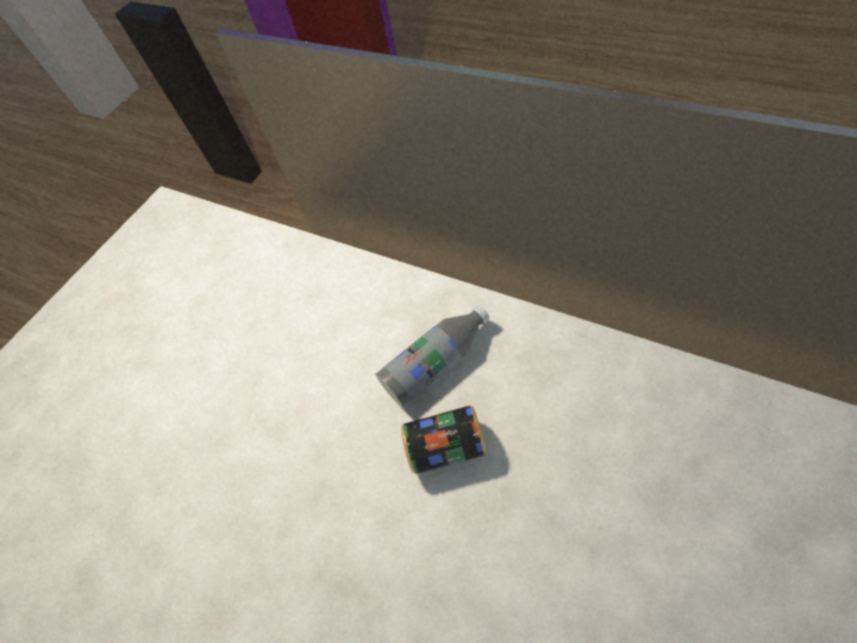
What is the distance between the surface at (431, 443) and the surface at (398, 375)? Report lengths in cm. approximately 12.1 cm
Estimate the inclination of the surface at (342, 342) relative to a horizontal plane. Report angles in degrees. approximately 0 degrees
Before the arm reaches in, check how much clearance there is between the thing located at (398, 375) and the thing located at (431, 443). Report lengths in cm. approximately 3.4 cm
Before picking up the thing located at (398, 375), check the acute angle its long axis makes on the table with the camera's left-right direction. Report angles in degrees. approximately 40 degrees
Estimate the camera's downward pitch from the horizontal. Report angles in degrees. approximately 57 degrees
